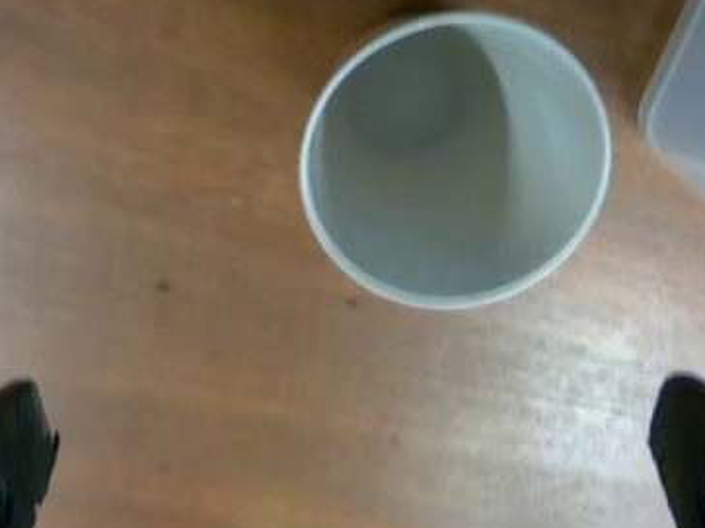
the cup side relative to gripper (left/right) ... Right
